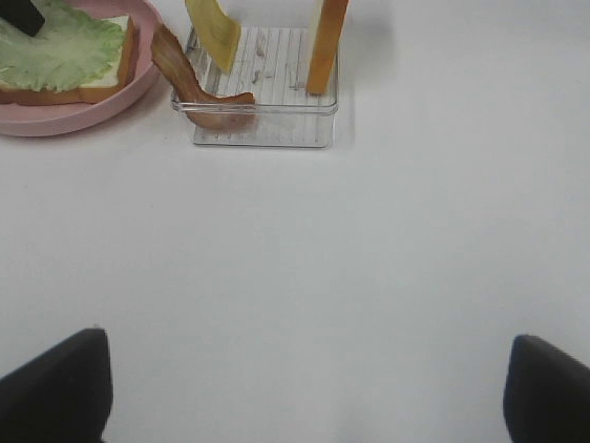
Prompt: How far forward is the orange-brown crust at pixel (83, 95), measured from the fingertips along where the gripper points in centimetres? A rough figure will do. Answer in JSON.
Response: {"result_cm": 38}

Prompt: From the tips of the fingers, how far is it to the yellow cheese slice at pixel (218, 32) in centimetres? A rough figure will do. Answer in JSON.
Response: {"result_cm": 45}

Prompt: For alignment with the plate at pixel (13, 120), what lateral step should the arm take in centimetres? A rough figure will do. Answer in JSON. Use signs: + is left.
Response: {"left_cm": 24}

Prompt: State the lateral offset of the orange-brown crust at pixel (83, 95) with respect to the gripper tips. In centimetres, please. A rough figure will do. Answer in JSON. Use signs: + is left.
Response: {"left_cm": 19}

Prompt: Q: Based on the wrist camera image, which vertical direction must the end effector shift to point directly at the orange-brown crust at pixel (83, 95)? Answer in JSON.
Response: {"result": "up"}

Prompt: What's the camera depth reading for the plate at pixel (13, 120) in centimetres? A rough figure will do. Answer in JSON.
Response: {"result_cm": 43}

